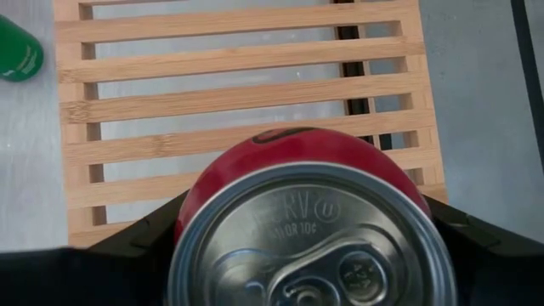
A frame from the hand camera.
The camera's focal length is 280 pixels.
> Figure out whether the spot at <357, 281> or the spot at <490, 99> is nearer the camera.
the spot at <357, 281>
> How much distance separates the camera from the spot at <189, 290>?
2.6 inches
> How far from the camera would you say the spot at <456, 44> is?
49.8 inches
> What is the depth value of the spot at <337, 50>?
7.5 inches
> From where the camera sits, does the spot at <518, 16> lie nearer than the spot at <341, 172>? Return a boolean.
false
